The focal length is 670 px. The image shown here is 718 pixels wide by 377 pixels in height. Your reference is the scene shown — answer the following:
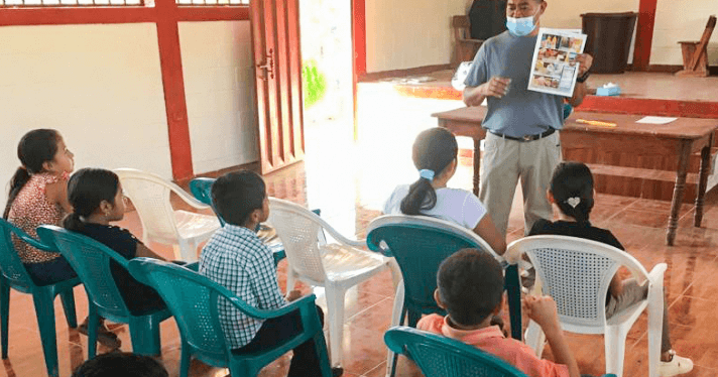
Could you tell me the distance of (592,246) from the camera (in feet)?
6.62

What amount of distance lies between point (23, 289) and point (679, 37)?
8.06m

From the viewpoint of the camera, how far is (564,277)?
2138mm

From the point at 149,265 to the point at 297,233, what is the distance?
73cm

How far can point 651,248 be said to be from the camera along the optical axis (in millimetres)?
3960

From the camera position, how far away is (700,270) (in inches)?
142

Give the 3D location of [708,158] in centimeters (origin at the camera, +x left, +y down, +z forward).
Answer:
(-215, -18, 412)

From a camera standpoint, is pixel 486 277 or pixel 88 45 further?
pixel 88 45

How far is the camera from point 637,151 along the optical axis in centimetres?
393

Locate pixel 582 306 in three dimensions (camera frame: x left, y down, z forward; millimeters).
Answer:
(-720, 382, 2166)

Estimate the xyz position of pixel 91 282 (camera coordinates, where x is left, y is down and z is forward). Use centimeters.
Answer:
(92, 32, 230)

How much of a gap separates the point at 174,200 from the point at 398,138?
100 inches

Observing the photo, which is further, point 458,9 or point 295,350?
point 458,9

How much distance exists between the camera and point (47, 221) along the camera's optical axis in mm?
2672

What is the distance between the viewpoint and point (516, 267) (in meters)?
2.27

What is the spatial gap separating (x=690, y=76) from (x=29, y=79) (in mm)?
7006

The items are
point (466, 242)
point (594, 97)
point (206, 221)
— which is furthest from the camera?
point (594, 97)

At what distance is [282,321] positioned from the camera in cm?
210

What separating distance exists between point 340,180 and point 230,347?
12.5 feet

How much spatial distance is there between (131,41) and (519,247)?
13.0ft

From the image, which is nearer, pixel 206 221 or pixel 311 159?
pixel 206 221

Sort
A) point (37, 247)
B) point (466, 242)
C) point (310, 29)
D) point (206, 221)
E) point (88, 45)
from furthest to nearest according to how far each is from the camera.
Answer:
1. point (310, 29)
2. point (88, 45)
3. point (206, 221)
4. point (37, 247)
5. point (466, 242)

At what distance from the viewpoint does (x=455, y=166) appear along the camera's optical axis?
7.79 ft
